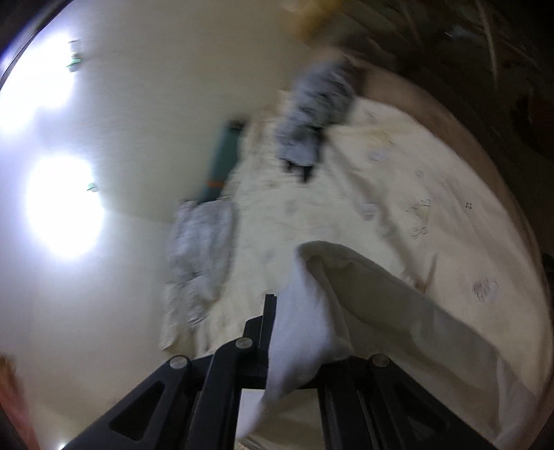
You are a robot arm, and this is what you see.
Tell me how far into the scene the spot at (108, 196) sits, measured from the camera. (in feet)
4.9 ft
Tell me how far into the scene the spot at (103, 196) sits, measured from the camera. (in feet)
4.9 ft
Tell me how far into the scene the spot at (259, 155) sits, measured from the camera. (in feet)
3.2 ft
